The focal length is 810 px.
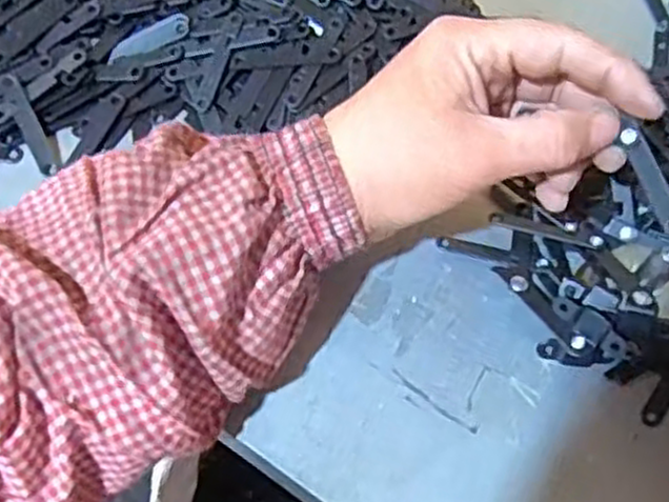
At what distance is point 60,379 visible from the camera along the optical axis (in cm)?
27.8

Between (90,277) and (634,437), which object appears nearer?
(90,277)

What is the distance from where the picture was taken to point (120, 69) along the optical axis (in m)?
0.393

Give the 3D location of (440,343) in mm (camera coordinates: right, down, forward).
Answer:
(46, 40, 349)

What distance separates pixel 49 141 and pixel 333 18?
5.80 inches

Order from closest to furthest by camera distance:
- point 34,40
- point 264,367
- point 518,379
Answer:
point 264,367 < point 518,379 < point 34,40

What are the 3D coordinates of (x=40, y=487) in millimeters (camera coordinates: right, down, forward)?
(-102, 82, 283)

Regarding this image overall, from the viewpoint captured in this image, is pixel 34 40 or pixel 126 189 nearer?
pixel 126 189

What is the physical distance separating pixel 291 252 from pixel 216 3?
6.63 inches

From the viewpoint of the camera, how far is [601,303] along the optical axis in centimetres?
34.1

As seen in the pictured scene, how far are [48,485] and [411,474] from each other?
137 millimetres

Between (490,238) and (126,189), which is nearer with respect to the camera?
(126,189)

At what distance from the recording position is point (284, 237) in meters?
0.289

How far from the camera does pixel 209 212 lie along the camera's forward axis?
27.7cm

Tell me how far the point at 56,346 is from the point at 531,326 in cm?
19.6

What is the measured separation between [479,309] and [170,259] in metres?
0.150

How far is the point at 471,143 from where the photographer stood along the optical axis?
287 mm

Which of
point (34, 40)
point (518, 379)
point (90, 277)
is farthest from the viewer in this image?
point (34, 40)

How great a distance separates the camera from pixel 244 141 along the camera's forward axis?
30.5 cm

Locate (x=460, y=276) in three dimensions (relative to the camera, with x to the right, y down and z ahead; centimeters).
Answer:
(5.7, 1.1, 36.3)

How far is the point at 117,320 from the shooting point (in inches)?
10.68

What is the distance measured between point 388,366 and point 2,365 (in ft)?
0.499

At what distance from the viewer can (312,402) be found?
335 mm
